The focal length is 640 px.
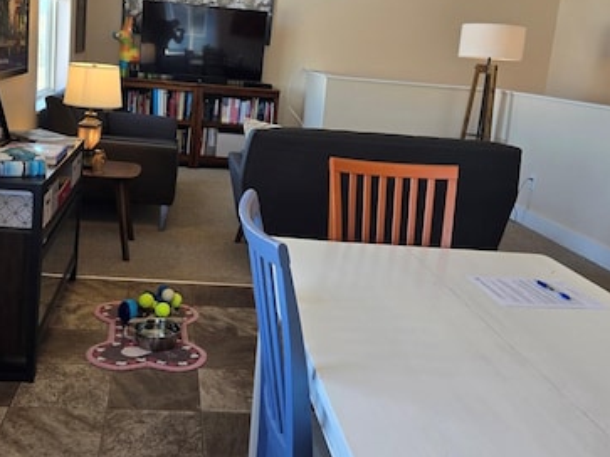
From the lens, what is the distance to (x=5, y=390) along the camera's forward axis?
2.21 meters

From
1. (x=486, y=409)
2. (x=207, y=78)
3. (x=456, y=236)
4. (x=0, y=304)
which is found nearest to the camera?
(x=486, y=409)

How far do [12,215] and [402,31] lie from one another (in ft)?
18.0

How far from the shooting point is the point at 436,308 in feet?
4.94

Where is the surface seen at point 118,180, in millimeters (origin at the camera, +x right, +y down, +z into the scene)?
(-1030, -264, 3472)

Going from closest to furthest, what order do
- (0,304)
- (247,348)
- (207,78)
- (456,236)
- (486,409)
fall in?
(486,409), (0,304), (247,348), (456,236), (207,78)

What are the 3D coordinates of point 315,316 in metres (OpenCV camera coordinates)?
(0.02, 0.18, 1.38)

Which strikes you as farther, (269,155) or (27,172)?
(269,155)

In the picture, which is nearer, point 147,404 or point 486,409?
point 486,409

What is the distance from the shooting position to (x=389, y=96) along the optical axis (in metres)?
5.69

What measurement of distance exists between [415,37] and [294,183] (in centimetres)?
433

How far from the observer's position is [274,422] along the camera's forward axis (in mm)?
1339

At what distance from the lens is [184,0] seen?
6.24 meters

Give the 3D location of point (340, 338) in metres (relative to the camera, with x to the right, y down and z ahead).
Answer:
(0.07, 0.21, 1.29)

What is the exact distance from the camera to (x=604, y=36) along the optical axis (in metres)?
6.34

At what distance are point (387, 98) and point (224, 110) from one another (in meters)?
1.56

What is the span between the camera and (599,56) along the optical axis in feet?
21.0

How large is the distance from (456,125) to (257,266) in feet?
16.4

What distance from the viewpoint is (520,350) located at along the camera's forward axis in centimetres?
134

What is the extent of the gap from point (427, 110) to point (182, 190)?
7.61 feet

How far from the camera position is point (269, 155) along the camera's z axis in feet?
9.94

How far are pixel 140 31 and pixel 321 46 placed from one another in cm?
188

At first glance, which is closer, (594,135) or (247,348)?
(247,348)
